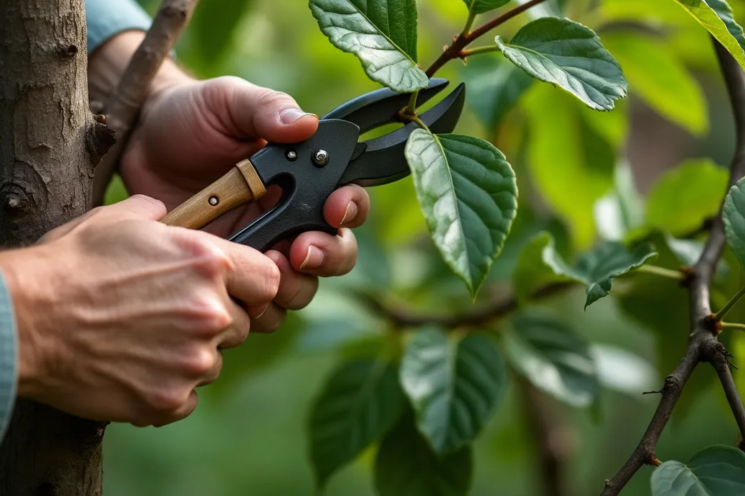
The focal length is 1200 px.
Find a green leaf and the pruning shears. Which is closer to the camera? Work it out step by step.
Green leaf: pixel (464, 198), depth ≈ 55.5 cm
Pruning shears: pixel (318, 166), depth ≈ 63.4 cm
Compare the depths: 55.5 < 63.4
Closer to the camera: green leaf
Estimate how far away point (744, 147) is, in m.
0.67
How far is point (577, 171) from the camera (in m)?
0.85
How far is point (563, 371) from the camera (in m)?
0.80
